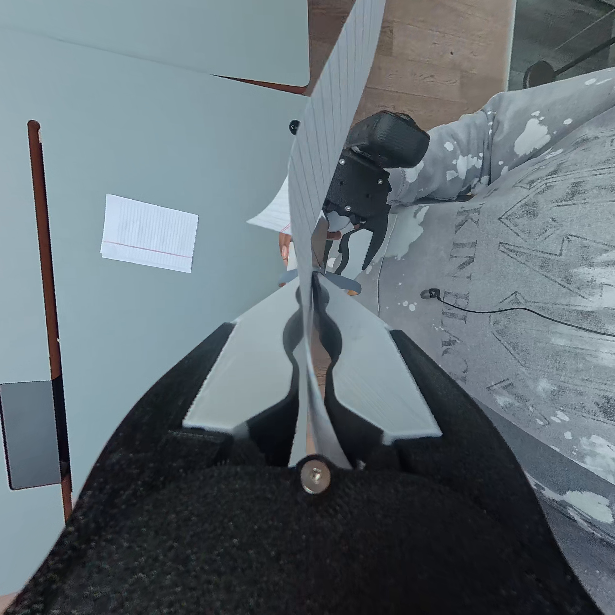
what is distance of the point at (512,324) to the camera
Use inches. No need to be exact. 10
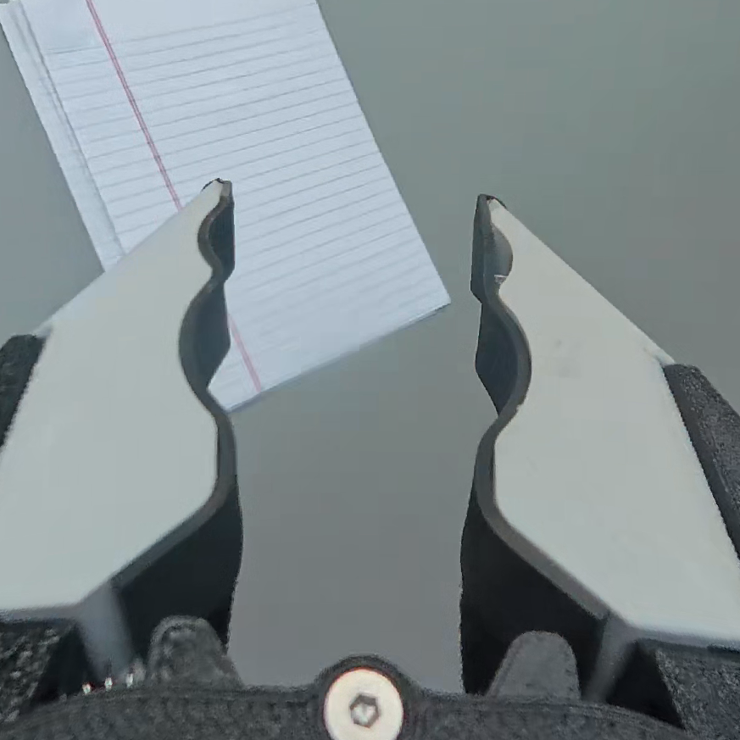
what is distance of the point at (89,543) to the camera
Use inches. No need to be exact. 3
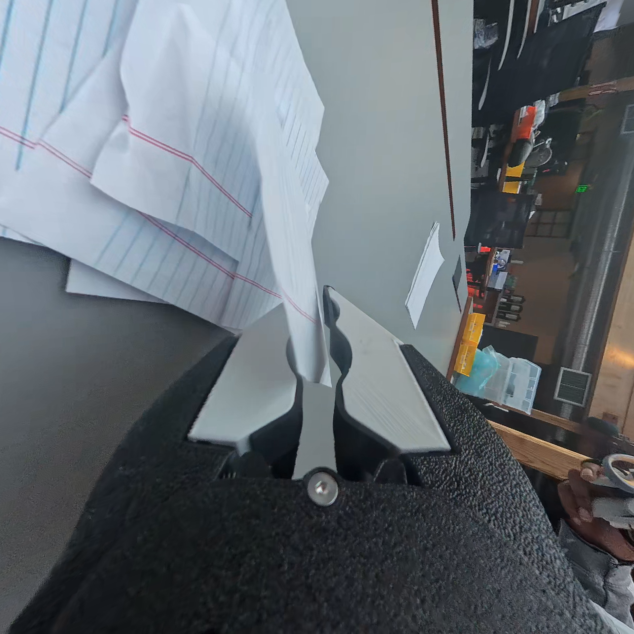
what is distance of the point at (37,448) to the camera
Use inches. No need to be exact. 4
